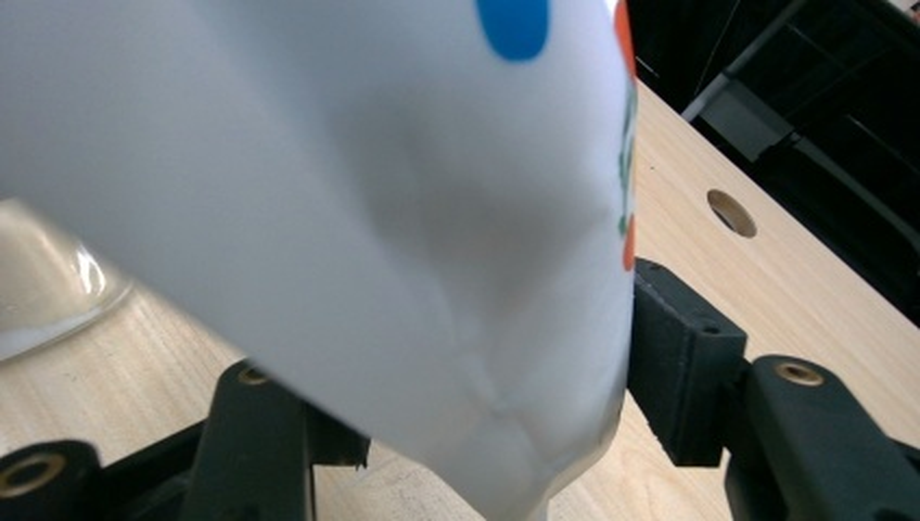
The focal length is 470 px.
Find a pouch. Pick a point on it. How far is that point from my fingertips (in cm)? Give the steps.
Where the fingertips would meet: pixel (496, 287), depth ~ 11.2 cm
Pouch: pixel (359, 207), depth ~ 5.1 cm
Ahead = object depth - fingertip depth = 5.1 - 11.2 = -6.1 cm
Right of the fingertips ~ -2.0 cm
Down from the fingertips ~ -1.2 cm
Total distance = sqrt(ahead**2 + right**2 + down**2) = sqrt((-6.1)**2 + (-2.0)**2 + (-1.2)**2) = 6.5 cm
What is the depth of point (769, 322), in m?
0.31
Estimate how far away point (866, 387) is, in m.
0.32
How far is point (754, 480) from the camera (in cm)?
6.8
